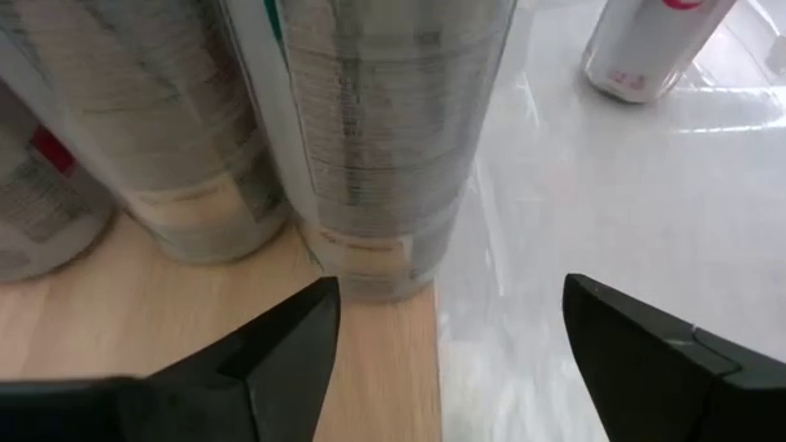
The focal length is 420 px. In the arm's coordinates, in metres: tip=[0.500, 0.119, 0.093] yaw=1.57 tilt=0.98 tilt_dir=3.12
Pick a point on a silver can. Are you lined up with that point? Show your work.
Silver can: pixel (56, 204)
Spot straight below the gripper: (436, 362)
Gap right in the picture ≈ -0.126 m
Gap up in the picture ≈ 0.038 m
Picture right, in the arm's axes = (cos(yaw), sin(yaw)) = (cos(1.57), sin(1.57)) = (0.001, 1.000)
Picture up, in the arm's axes = (-sin(yaw), cos(yaw)) = (-1.000, 0.001)
Move = gap right * picture right + gap up * picture up = -0.126 * (0.001, 1.000) + 0.038 * (-1.000, 0.001) = (-0.038, -0.126) m
Goal = tip + move = (0.500, 0.119) + (-0.038, -0.126) = (0.462, -0.007) m
Length of the move = sqrt((-0.038)^2 + (-0.126)^2) = 0.132 m
Lined up (within 0.02 m)? 0.132 >= 0.02, so no
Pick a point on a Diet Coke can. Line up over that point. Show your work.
Diet Coke can: pixel (652, 32)
Spot straight below the gripper: (436, 362)
Gap right in the picture ≈ 0.133 m
Gap up in the picture ≈ 0.191 m
Picture right, in the arm's axes = (cos(yaw), sin(yaw)) = (cos(1.57), sin(1.57)) = (0.001, 1.000)
Picture up, in the arm's axes = (-sin(yaw), cos(yaw)) = (-1.000, 0.001)
Move = gap right * picture right + gap up * picture up = 0.133 * (0.001, 1.000) + 0.191 * (-1.000, 0.001) = (-0.191, 0.133) m
Goal = tip + move = (0.500, 0.119) + (-0.191, 0.133) = (0.309, 0.252) m
Length of the move = sqrt((-0.191)^2 + 0.133^2) = 0.233 m
Lined up before moving (within 0.02 m)? 0.233 >= 0.02, so no
